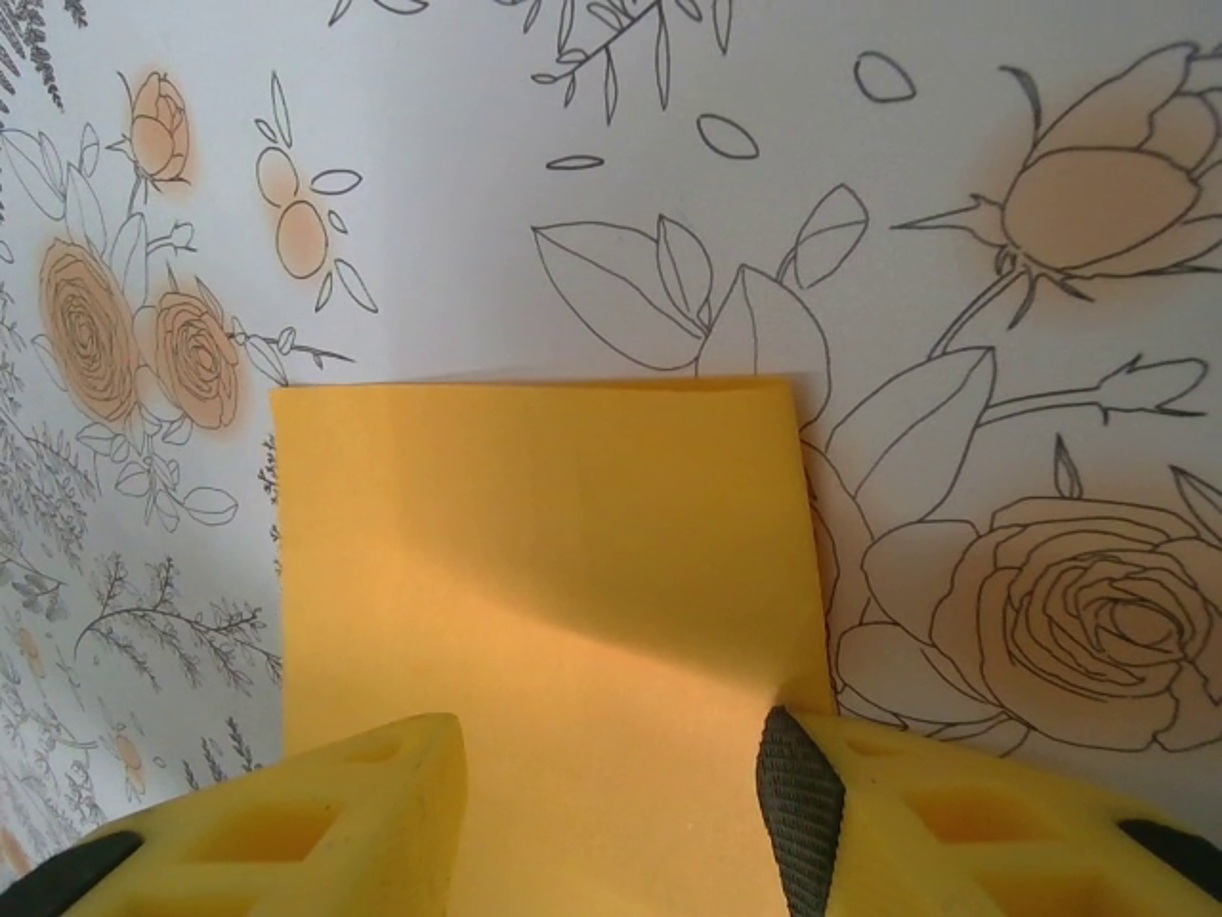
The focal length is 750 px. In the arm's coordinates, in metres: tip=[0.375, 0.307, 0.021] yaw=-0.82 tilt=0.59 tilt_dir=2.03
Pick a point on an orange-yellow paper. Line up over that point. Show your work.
Orange-yellow paper: at (569, 568)
Going straight down, the gripper lands at: (659, 708)
Offset right in the picture ≈ -0.014 m
Offset up in the picture ≈ 0.017 m
Picture right, in the arm's axes = (cos(yaw), sin(yaw)) = (cos(-0.82), sin(-0.82)) = (0.682, -0.731)
Picture up, in the arm's axes = (-sin(yaw), cos(yaw)) = (0.731, 0.682)
Move = offset right × picture right + offset up × picture up = -0.014 × (0.682, -0.731) + 0.017 × (0.731, 0.682) = (0.003, 0.022) m
Target = tip + move = (0.375, 0.307) + (0.003, 0.022) = (0.378, 0.329) m
Length of the move = √(0.003² + 0.022²) = 0.022 m
Already lined up (within 0.02 m)? 0.022 ≥ 0.02, so no
